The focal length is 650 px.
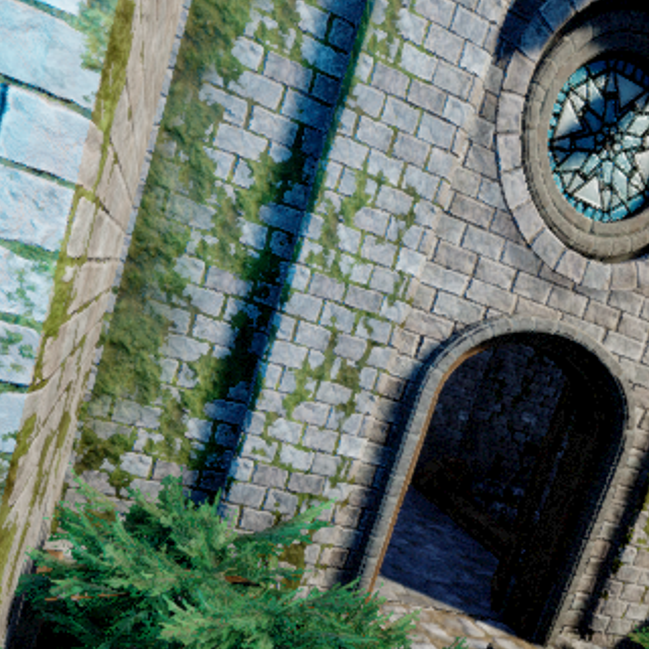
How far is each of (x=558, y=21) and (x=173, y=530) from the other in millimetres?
4618

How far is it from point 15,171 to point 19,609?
265cm

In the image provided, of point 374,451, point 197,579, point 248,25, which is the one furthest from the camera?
point 374,451

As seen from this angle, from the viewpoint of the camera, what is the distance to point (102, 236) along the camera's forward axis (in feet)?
9.17

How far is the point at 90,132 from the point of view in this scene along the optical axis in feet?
6.17

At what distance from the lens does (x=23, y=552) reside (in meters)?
2.74

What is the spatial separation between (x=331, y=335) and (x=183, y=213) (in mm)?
1339

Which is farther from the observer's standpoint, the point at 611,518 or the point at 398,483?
the point at 611,518

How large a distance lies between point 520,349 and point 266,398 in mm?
7993

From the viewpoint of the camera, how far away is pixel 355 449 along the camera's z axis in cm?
506

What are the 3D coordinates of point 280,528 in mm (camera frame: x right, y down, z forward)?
(-255, 1214, 3697)

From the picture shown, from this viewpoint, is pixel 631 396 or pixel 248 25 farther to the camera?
pixel 631 396

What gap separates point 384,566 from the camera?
21.8ft

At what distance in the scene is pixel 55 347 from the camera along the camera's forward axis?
6.78 ft

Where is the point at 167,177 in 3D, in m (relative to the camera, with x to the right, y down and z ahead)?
(-1.06, -0.96, 4.78)

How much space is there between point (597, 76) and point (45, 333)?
528 centimetres

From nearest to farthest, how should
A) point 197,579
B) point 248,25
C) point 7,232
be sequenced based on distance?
point 7,232, point 197,579, point 248,25

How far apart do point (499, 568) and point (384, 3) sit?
18.1ft

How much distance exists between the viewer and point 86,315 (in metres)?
2.98

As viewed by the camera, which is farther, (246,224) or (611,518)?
(611,518)

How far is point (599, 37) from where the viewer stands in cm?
553

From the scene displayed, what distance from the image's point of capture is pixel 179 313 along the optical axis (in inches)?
191

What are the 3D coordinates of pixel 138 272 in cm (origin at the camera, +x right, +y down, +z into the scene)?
(-129, -32, 477)
